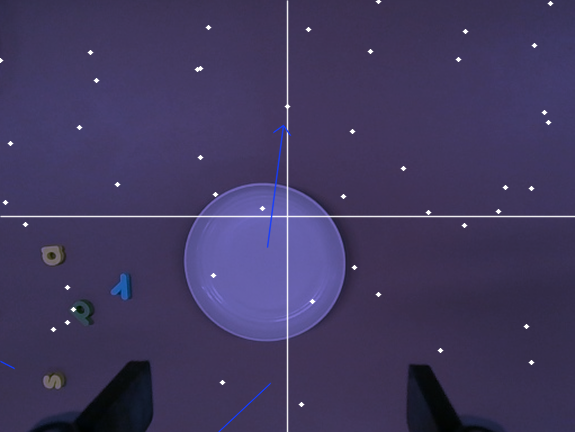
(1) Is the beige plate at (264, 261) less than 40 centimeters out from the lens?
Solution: No
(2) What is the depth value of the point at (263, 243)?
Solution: About 55.3 centimeters.
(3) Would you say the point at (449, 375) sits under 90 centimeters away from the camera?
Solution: Yes
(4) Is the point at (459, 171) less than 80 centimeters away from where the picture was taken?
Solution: Yes
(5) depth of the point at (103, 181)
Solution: Roughly 56.6 centimeters.
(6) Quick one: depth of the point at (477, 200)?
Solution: The point at (477, 200) sits about 52.6 centimeters away.
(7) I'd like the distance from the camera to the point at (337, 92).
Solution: Looks like 52.6 centimeters.
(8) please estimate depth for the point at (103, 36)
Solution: 54.4 centimeters.
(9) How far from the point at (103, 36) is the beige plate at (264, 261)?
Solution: Somewhere around 34.2 centimeters.
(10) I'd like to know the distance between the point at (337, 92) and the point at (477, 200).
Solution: roughly 21.8 centimeters
